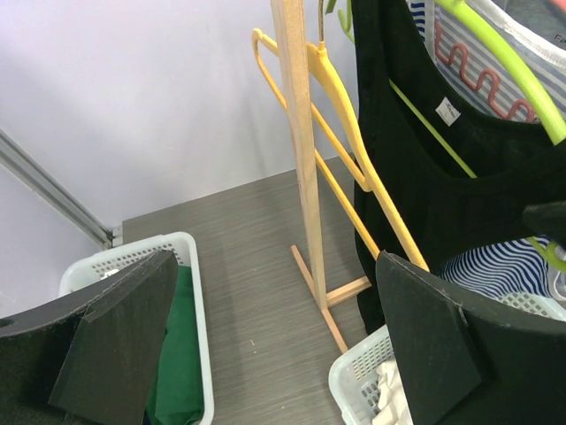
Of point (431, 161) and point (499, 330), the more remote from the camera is point (431, 161).
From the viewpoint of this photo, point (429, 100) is 31.4 cm away.
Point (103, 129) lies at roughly 63.0 cm from the camera.
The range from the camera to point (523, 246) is 32.5 cm.
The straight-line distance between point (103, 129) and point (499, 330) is 69.7 cm.
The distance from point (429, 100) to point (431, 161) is 5.5 cm.
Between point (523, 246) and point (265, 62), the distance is 48.7 cm.
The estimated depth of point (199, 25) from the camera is 53.1 cm.
